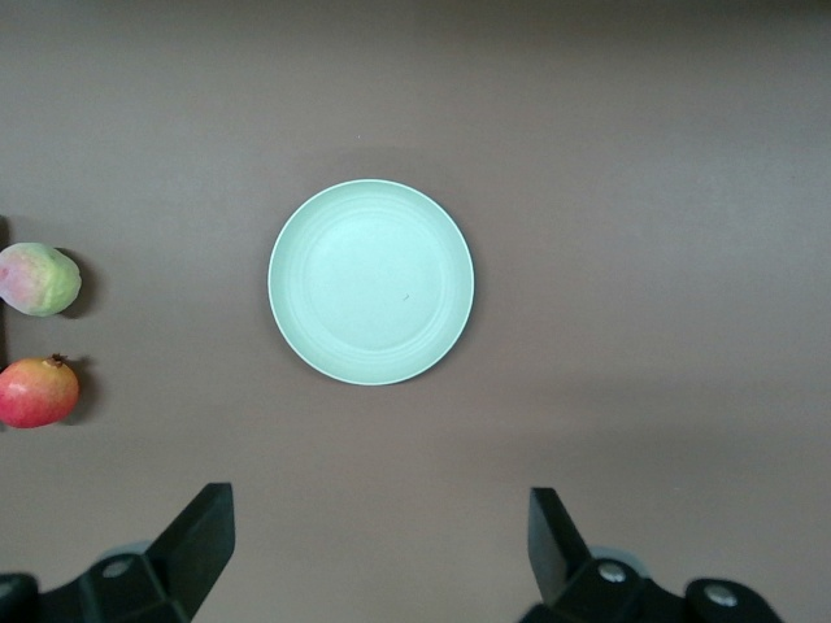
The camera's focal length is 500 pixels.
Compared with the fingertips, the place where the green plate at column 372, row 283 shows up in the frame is higher.
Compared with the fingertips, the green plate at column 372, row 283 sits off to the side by 0.038 m left.
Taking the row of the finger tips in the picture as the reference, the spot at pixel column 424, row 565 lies below it.
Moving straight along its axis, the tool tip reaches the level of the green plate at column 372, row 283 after 0.410 m.
